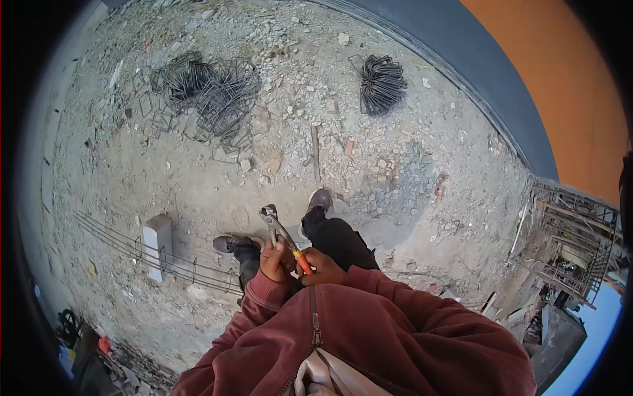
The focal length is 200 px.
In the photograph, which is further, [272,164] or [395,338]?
[272,164]

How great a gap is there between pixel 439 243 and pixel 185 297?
6.711 feet

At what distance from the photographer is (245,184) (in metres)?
1.012

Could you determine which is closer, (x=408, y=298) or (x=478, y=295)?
(x=408, y=298)

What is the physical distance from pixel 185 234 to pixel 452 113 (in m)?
1.909

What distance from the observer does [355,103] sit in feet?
3.229

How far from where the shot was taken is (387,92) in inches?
33.87

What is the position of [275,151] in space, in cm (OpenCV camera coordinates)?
(-26.4, -26.6, 100.6)

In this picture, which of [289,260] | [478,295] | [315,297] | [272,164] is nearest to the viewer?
[315,297]

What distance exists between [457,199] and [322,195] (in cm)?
108.9

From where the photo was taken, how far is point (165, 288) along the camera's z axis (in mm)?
1041

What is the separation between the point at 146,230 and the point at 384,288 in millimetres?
1129

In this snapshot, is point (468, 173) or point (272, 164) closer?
point (272, 164)

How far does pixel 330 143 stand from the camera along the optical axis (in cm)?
105.4

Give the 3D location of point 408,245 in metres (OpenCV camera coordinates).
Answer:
(0.603, 0.317, 1.393)

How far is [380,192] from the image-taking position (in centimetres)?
117.7

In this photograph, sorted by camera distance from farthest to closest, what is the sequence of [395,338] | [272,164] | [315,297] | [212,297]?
[212,297] > [272,164] > [315,297] > [395,338]

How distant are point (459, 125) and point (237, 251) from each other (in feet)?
5.276

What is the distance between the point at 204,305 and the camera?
3.779 ft

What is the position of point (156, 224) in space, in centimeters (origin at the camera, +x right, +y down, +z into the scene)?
(-92.2, 11.9, 80.8)

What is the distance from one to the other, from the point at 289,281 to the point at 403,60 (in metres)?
1.283

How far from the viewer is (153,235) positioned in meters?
0.756

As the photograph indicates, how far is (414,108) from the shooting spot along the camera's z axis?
1.046 metres
